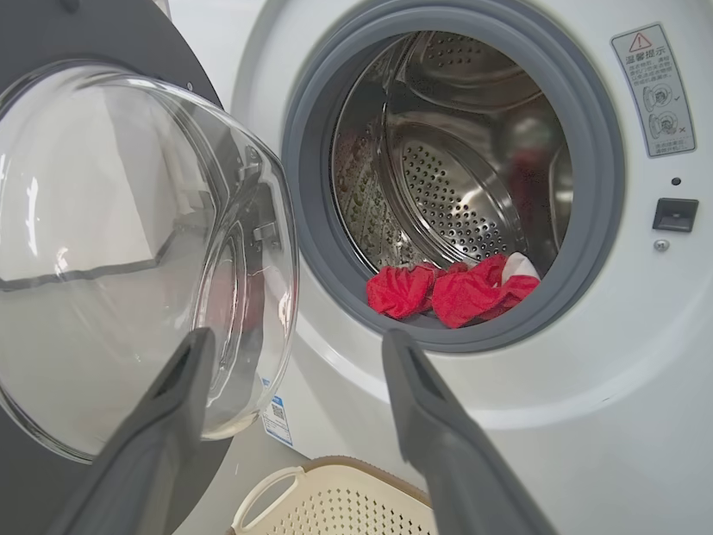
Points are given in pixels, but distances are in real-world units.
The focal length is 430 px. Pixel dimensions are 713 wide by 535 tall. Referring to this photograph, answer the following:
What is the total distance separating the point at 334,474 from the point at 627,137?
45.6 cm

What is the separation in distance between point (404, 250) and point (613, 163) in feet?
1.65

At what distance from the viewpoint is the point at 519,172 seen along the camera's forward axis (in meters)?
0.70

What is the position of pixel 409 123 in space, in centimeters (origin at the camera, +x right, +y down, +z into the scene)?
(8.7, -24.7, 78.0)

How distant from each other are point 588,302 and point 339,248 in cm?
28.4

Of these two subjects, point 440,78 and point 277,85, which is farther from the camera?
point 440,78

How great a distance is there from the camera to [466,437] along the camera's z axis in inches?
2.72

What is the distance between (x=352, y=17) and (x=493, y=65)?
334 millimetres

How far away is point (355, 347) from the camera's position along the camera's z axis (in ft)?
1.73

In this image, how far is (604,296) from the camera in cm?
35.2

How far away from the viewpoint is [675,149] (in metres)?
0.30

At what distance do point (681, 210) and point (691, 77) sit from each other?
79 millimetres

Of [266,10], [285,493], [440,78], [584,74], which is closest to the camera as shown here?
[584,74]

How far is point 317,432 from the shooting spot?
0.62m

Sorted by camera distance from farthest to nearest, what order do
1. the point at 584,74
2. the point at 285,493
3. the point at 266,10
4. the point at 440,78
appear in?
the point at 440,78
the point at 285,493
the point at 266,10
the point at 584,74

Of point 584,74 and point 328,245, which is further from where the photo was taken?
point 328,245

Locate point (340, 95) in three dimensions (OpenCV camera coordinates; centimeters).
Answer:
(-2.0, -18.3, 47.0)

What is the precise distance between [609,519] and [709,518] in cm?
7.5

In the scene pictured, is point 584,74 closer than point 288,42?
Yes

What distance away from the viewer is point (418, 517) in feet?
1.56

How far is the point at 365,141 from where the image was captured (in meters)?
0.76

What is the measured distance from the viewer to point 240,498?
2.071 feet

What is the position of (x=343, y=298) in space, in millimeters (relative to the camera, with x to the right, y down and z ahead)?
(-18, 38, 514)
